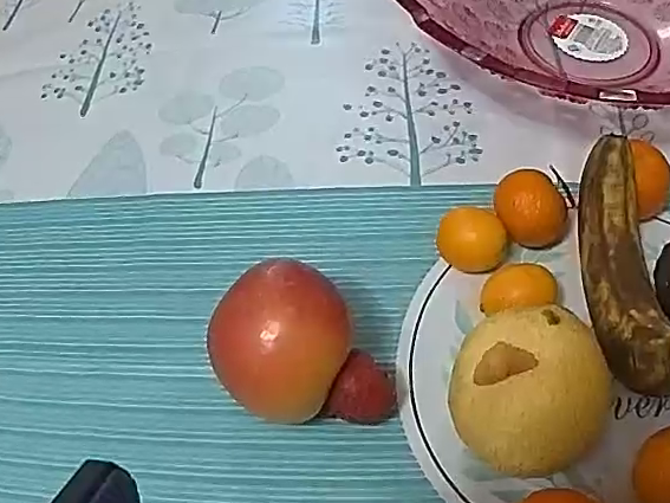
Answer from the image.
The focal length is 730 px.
A hand reaching in from which edge of the photo is more likely to knock the yellow pear, right or left?
=> right
If the browned banana and the lychee exchange spots in this image, where does the lychee sit relative to the browned banana, right or left?
=> right
If you subtract the horizontal image position of the browned banana from that of the lychee, measured from the left edge, is the result positive?
=> no
Using the usual image convention with the origin at the top-left corner, which has a smaller row index: the browned banana or the lychee?
=> the browned banana
Scanning this photo from bottom to top, which do you reach first, the browned banana or the lychee?
=> the lychee
